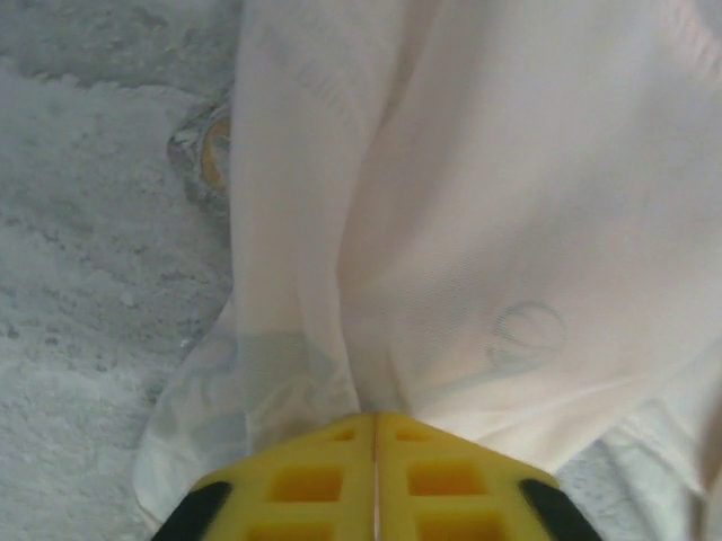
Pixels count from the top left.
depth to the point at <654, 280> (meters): 0.110
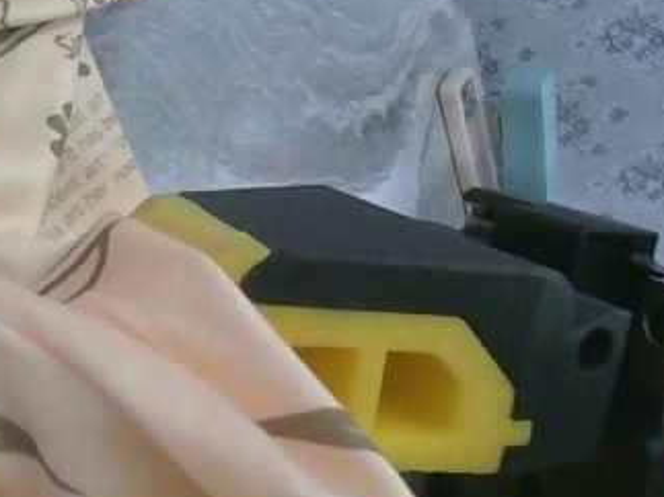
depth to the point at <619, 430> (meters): 0.111
